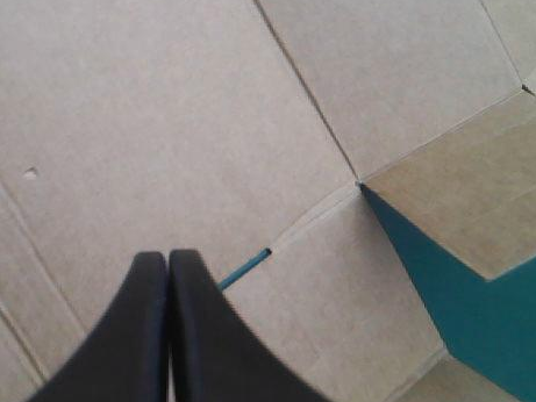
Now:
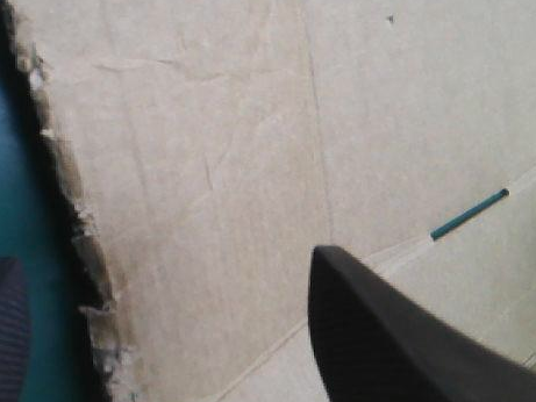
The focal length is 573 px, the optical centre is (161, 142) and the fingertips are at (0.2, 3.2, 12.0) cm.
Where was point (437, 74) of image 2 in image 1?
[112, 190]
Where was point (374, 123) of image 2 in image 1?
[48, 256]
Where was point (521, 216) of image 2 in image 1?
[302, 265]
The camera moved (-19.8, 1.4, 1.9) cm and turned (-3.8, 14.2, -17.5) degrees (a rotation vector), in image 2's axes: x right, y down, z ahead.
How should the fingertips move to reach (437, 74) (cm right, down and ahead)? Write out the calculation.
Same point in image 1: (112, 190)
Lens distortion: small
Without the rotation = (112, 190) rotated by (3.8, -14.2, 17.5) degrees = (-42, 114)
Parallax in x = -42 - 437 = -479 px
Pixels from centre = -42 - 161 = -203 px
Depth = (focal length · move right - pixels from centre · move ahead) / parallax = (573 · (-19.8) - (-203) · 1.9) / (-479) = (-11345.4 - (-385.7)) / (-479) = -10959.7 / (-479) = 22.9 cm
Right of the camera = (x - centre x) · depth / focal length = (437 - 161) · 22.9 / 573 = 11.0 cm
Down from the camera = (y - centre y) · depth / focal length = (74 - 142) · 22.9 / 573 = -2.7 cm
From the fingertips = (right, down, depth) - fingertips = (11.0, -2.7, 22.9) - (0.2, 3.2, 12.0) = (10.8, -5.9, 10.9) cm
Would the fingertips close on that exact spot? no
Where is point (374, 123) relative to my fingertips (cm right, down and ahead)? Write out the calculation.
Same point in image 1: (48, 256)
Lens distortion: small
Without the rotation = (48, 256) rotated by (3.8, -14.2, 17.5) degrees = (-133, 161)
Parallax in x = -133 - 374 = -507 px
Pixels from centre = -133 - 161 = -294 px
Depth = (focal length · move right - pixels from centre · move ahead) / parallax = (573 · (-19.8) - (-294) · 1.9) / (-507) = (-11345.4 - (-558.6)) / (-507) = -10786.8 / (-507) = 21.3 cm
Right of the camera = (x - centre x) · depth / focal length = (374 - 161) · 21.3 / 573 = 7.9 cm
Down from the camera = (y - centre y) · depth / focal length = (123 - 142) · 21.3 / 573 = -0.7 cm
From the fingertips = (right, down, depth) - fingertips = (7.9, -0.7, 21.3) - (0.2, 3.2, 12.0) = (7.7, -3.9, 9.3) cm
Would the fingertips close on that exact spot? no
